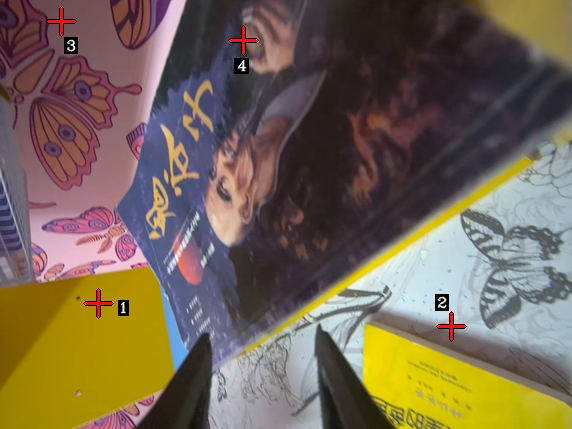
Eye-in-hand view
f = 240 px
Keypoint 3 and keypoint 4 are 263 millimeters apart.
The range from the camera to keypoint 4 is 103 millimeters.
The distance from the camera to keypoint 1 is 376 millimeters.
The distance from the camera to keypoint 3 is 219 millimeters.
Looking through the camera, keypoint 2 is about 234 millimeters away.
